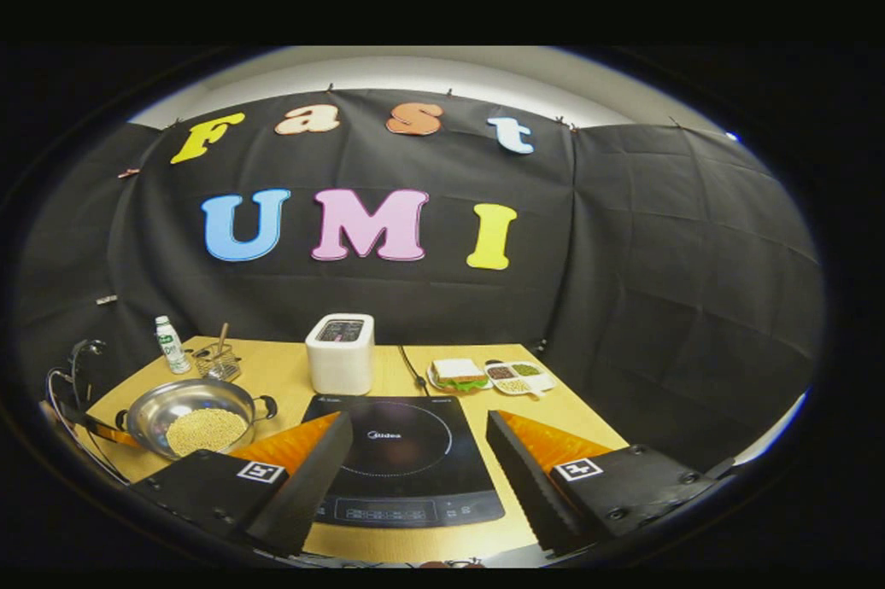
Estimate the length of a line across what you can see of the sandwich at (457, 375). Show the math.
Physical span ~ 11.6 cm
Edge pixels: (431, 375), (486, 375)
Span in the image = 486 - 431 = 55 px
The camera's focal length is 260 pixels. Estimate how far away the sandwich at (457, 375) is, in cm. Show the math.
Depth = focal length * physical span / span in the image = 260 * 11.6 / 55 = 54.8 cm
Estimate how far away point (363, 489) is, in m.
0.237
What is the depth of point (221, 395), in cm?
38.7
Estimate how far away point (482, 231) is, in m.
0.783
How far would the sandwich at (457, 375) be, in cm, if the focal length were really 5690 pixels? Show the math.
Depth = focal length * physical span / span in the image = 5690 * 11.6 / 55 = 1200.1 cm
